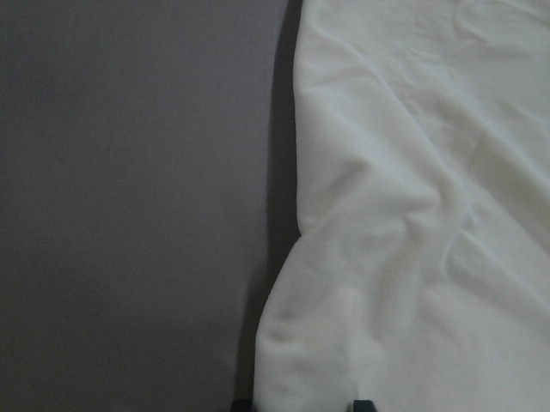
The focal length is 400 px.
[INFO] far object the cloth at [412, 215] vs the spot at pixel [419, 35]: the spot at pixel [419, 35]
